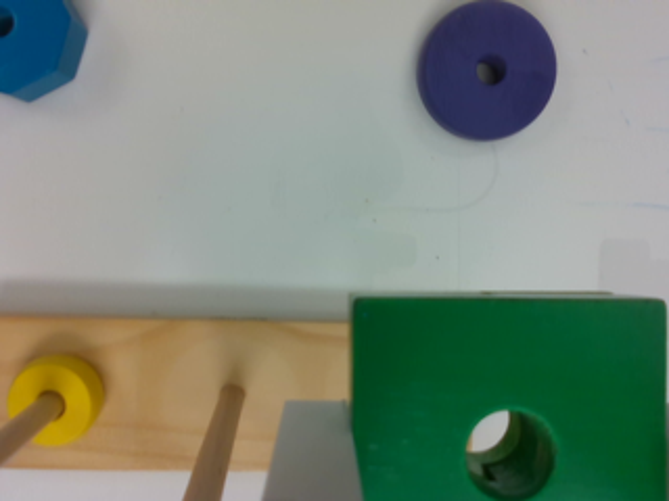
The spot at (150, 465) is 1.7 centimeters above the work surface.
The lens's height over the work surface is 37.7 centimeters.
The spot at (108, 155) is 0.0 centimeters above the work surface.
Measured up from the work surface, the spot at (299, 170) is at 0.0 centimeters.
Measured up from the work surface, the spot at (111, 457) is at 1.8 centimeters.
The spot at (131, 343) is 2.0 centimeters above the work surface.
